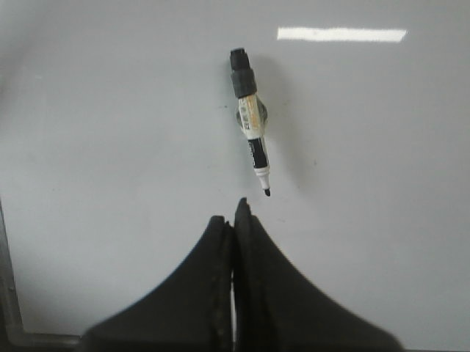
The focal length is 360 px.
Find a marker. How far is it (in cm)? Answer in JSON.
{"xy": [252, 115], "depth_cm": 31.3}
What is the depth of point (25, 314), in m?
0.41
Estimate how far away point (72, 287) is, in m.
0.40
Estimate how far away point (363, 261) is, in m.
0.38
